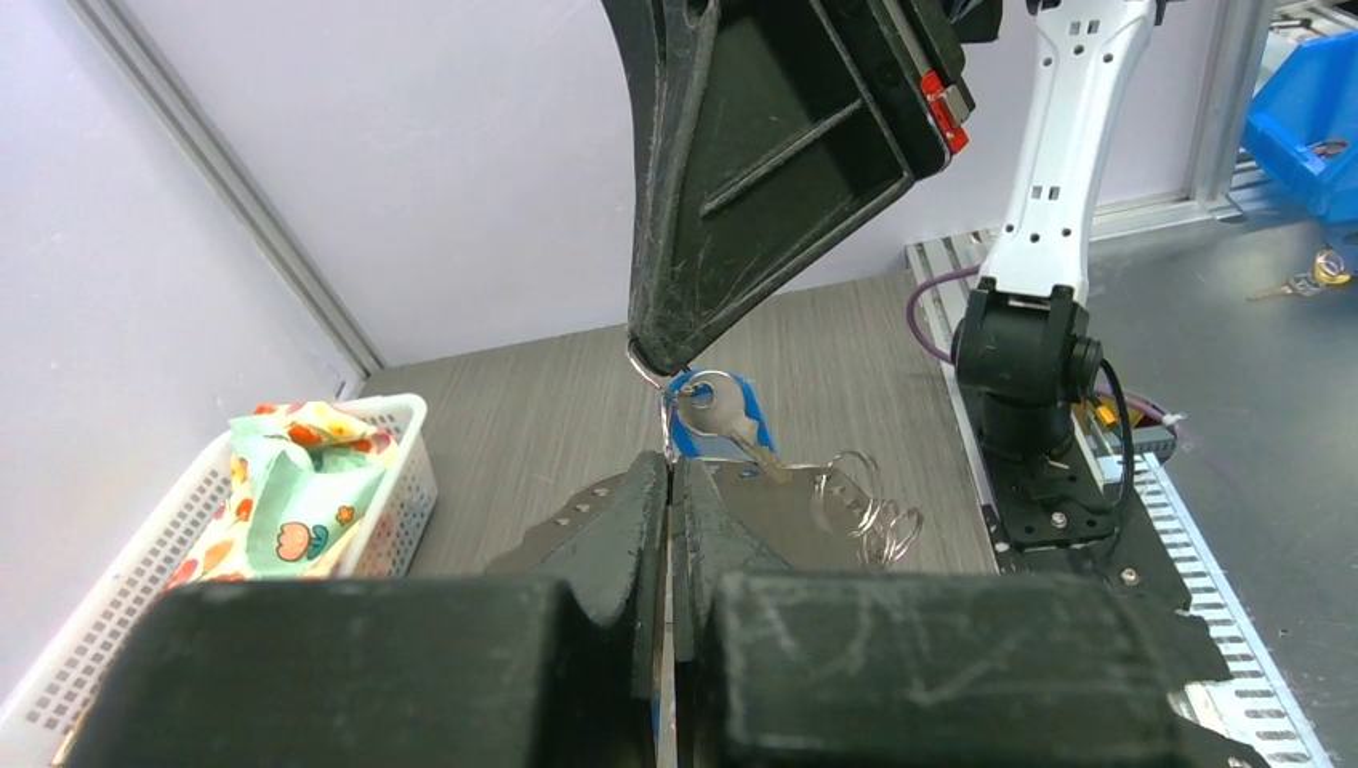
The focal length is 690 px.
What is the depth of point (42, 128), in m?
0.617
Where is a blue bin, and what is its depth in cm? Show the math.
Position in the image: (1304, 111)
Opposite edges: (1300, 45), (1300, 202)
Apparent size = 202 − 45 = 157 px
Physical size ≈ 15.1 cm
Distance = focal length × physical size ÷ apparent size = 690 × 15.1 ÷ 157 = 66.4 cm
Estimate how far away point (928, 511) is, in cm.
53.2
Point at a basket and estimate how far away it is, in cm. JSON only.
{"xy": [48, 700], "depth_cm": 53.3}
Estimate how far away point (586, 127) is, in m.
0.718
